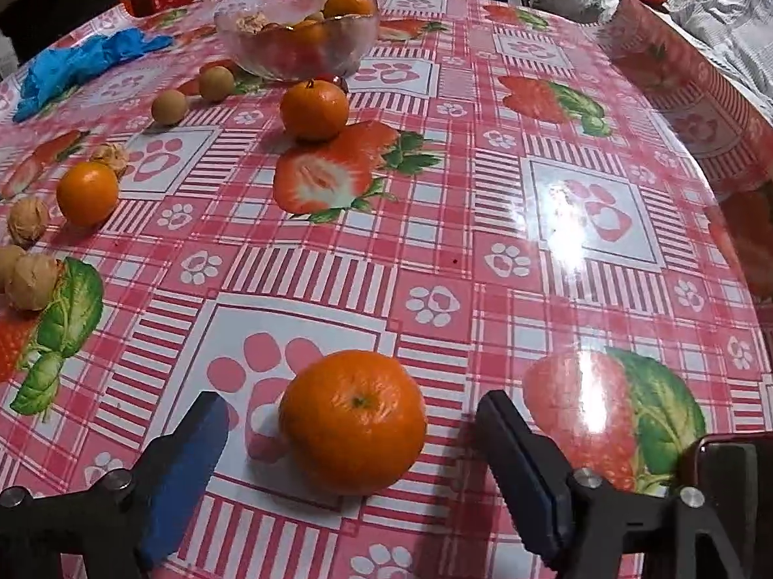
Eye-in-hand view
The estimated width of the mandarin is 36 millimetres.
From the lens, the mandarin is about 90 millimetres away.
